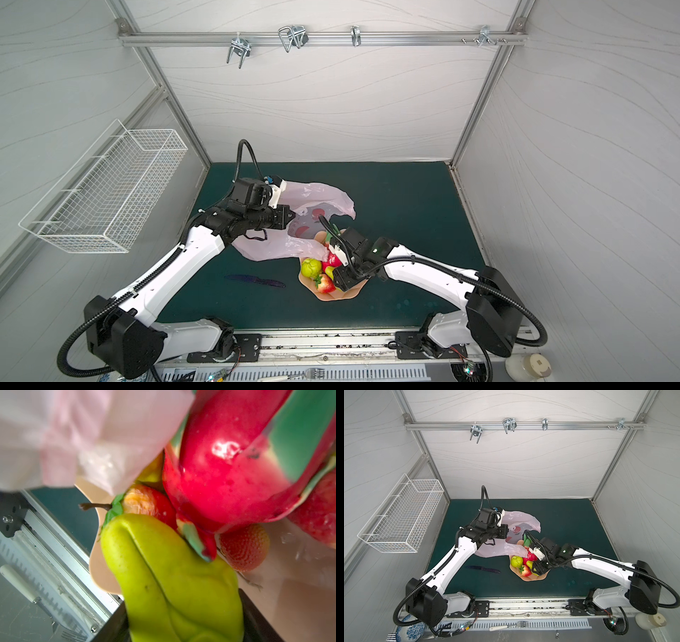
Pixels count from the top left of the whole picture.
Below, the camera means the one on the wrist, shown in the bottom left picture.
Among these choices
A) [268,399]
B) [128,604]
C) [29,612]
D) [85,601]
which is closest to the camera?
[268,399]

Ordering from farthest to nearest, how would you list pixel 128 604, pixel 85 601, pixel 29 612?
pixel 29 612, pixel 85 601, pixel 128 604

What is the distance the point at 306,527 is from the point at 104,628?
12.1cm

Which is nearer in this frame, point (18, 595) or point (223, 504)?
point (223, 504)

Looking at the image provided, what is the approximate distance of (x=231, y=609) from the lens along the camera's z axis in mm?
67

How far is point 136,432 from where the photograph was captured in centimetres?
4.6

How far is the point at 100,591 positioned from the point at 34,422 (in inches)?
9.51

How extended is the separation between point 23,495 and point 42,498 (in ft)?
0.12

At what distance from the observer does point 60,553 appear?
25.6 centimetres

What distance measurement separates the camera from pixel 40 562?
272 millimetres

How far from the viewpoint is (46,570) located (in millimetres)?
269

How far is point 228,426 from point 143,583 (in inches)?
2.63

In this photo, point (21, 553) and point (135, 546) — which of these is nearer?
point (135, 546)

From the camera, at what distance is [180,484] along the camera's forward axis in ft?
0.24

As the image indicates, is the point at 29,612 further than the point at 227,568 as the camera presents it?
Yes

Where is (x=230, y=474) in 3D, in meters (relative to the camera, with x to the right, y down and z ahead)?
(0.025, -0.015, 0.058)

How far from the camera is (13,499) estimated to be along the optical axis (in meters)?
0.26

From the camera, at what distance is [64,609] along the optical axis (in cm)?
26.6

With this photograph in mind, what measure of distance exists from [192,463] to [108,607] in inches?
9.62

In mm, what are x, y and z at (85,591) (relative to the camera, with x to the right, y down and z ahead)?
(-121, 105, 248)

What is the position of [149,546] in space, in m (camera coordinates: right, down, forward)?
(-0.008, 0.012, 0.070)

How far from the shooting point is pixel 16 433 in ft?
0.14

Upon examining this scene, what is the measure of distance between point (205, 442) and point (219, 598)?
62 millimetres
